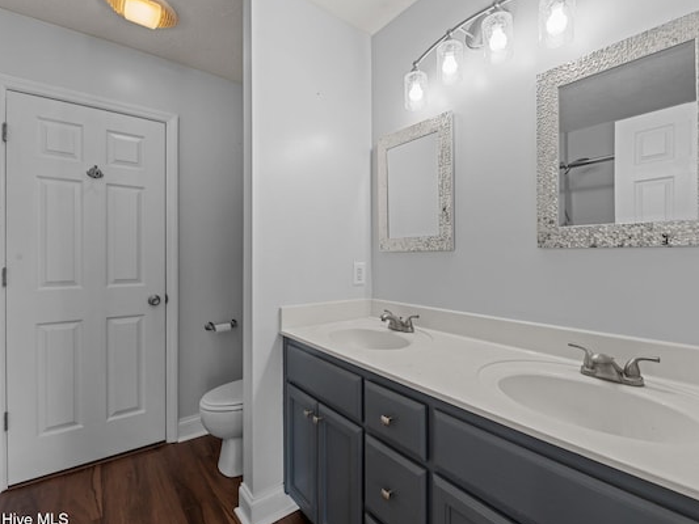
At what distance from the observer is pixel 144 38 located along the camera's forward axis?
6.85 ft

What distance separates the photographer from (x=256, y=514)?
60.6 inches

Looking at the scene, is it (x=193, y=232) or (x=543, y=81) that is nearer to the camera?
(x=543, y=81)

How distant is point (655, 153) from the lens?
3.16 ft

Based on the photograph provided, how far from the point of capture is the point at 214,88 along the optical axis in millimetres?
2462

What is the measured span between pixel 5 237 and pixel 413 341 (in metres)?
2.11

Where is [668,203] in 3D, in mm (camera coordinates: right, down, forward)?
(905, -165, 935)

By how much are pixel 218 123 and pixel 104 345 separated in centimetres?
158

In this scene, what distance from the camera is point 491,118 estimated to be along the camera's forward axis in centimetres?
138

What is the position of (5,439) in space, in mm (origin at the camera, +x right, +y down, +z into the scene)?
(-1729, 901, 1854)

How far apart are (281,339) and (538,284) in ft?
3.74

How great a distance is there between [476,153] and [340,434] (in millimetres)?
1239

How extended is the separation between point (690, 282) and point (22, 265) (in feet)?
9.23

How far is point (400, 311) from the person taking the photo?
178 cm

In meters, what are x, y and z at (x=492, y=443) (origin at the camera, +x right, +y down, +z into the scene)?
(0.33, 0.42, 0.78)

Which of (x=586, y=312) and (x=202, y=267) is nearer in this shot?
(x=586, y=312)

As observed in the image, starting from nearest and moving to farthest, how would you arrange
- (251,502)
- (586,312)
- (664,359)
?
(664,359), (586,312), (251,502)

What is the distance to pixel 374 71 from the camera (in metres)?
1.98

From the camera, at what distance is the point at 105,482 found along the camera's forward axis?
188 cm

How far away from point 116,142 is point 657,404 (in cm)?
273

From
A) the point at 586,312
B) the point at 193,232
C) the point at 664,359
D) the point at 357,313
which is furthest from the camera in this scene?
the point at 193,232

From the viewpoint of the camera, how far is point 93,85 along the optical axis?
6.83ft

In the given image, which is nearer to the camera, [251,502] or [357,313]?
[251,502]
